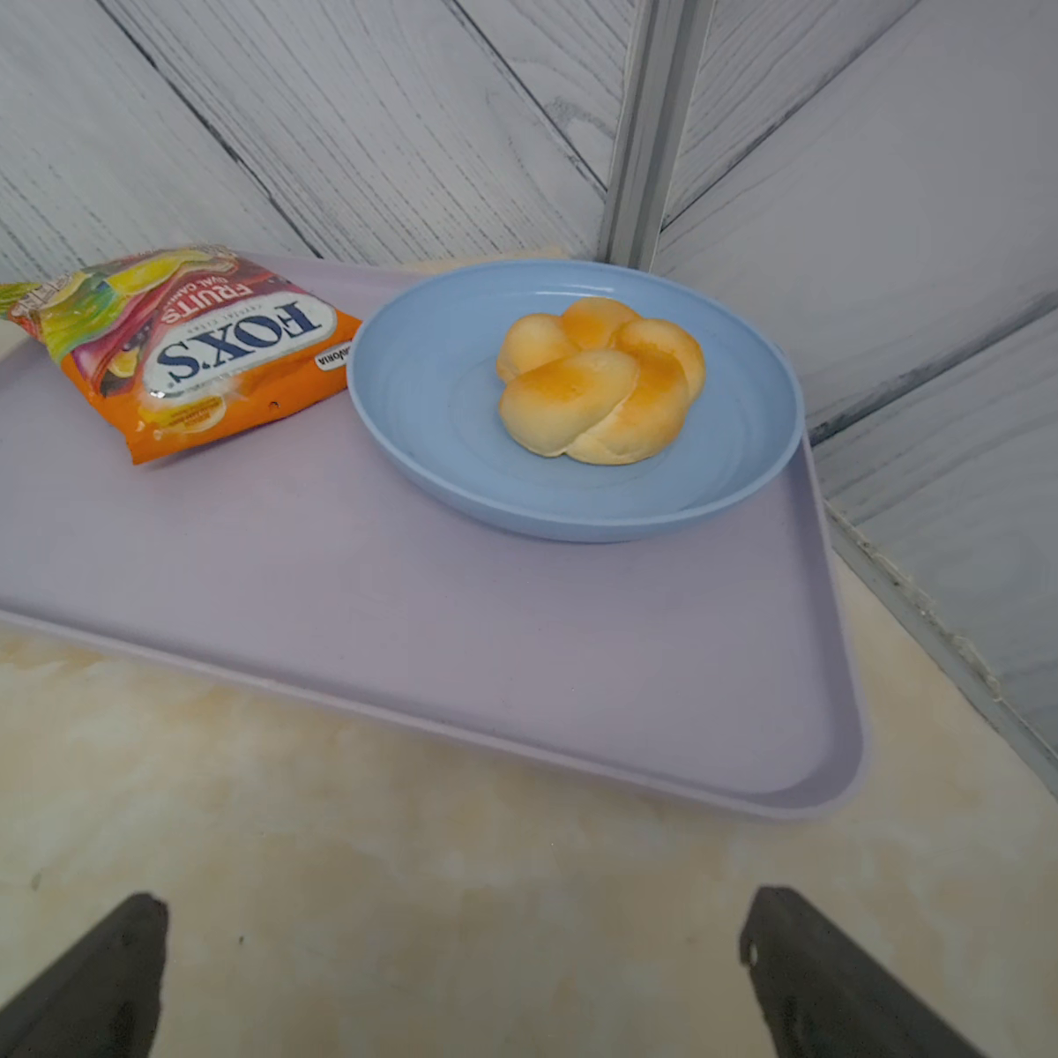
Find the blue plate. Give the pixel, then the depth in cm. Return JSON. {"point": [424, 412], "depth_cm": 25.5}
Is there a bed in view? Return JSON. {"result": false}
distance from camera to the lilac tray located at (351, 622) in cm? Return JSON. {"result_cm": 19.6}
Find the candy bag. Give the pixel, then the depth in cm. Return JSON. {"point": [195, 356], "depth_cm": 24.1}
